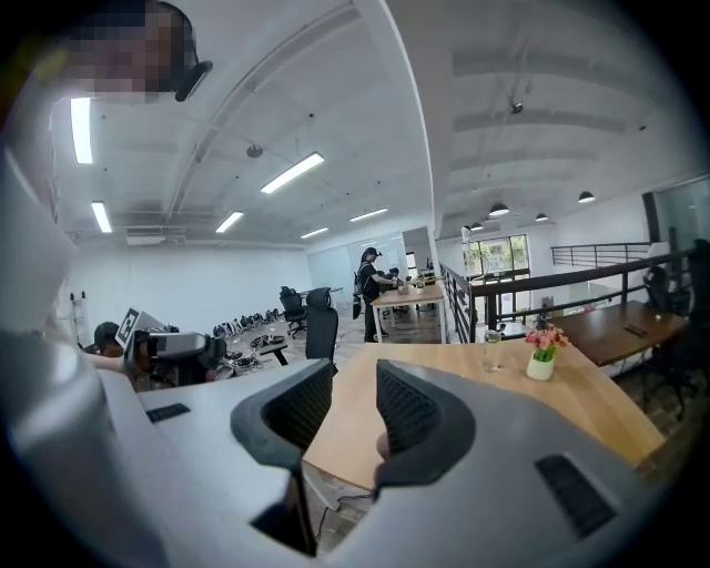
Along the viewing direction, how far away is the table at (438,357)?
0.76 m.
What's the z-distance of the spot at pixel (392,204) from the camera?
Around 5.35 m.
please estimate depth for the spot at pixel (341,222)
Approximately 5.95 m.
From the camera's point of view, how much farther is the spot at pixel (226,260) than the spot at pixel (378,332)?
The gap is 2.09 m.
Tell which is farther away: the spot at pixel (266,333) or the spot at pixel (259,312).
The spot at pixel (259,312), by depth.
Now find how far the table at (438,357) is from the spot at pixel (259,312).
Somewhere around 5.76 m.
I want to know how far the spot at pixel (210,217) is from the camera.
Approximately 3.71 m.
